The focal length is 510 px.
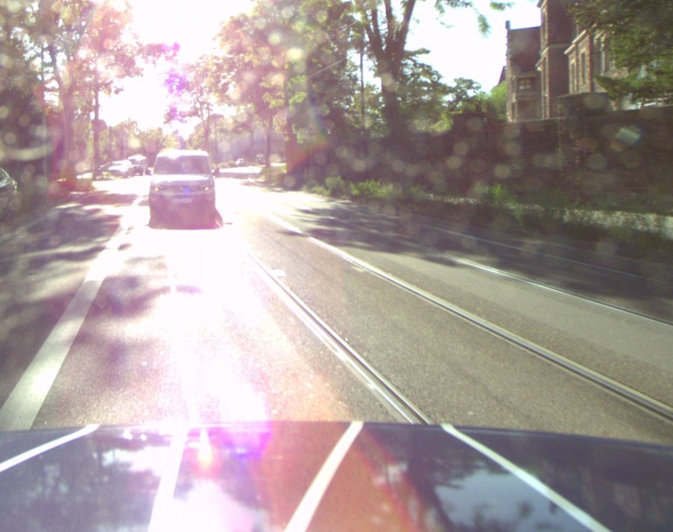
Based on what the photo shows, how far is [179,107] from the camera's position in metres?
66.7

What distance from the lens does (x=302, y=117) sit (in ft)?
138

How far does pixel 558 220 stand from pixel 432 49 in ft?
124

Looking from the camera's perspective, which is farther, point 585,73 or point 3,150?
point 585,73

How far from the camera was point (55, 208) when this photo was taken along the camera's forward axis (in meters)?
16.9

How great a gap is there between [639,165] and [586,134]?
1.55m

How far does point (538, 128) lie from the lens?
52.0 feet

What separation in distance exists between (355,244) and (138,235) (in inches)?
180

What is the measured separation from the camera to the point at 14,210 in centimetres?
1148

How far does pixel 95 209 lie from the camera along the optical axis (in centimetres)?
1580

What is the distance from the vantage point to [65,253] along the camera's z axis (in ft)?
28.6

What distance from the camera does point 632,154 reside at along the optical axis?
13.4 meters

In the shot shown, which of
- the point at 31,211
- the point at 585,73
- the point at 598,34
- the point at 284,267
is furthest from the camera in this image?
the point at 585,73

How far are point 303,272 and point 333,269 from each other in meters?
0.54

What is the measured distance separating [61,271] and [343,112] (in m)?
62.5

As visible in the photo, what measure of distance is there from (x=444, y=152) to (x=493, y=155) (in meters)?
2.81

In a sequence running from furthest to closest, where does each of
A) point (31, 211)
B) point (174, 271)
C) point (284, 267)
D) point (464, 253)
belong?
point (31, 211), point (464, 253), point (284, 267), point (174, 271)

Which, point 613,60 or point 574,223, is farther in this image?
point 613,60

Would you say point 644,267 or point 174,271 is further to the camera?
point 644,267

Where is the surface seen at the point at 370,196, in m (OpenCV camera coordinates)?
(0.94, -2.31, 17.86)

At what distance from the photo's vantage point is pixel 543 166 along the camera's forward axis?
52.1 ft

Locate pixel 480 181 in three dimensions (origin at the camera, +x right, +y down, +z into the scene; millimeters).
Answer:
(4356, -2848, 18619)

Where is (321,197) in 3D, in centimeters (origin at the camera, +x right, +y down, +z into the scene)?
(-77, -272, 2143)
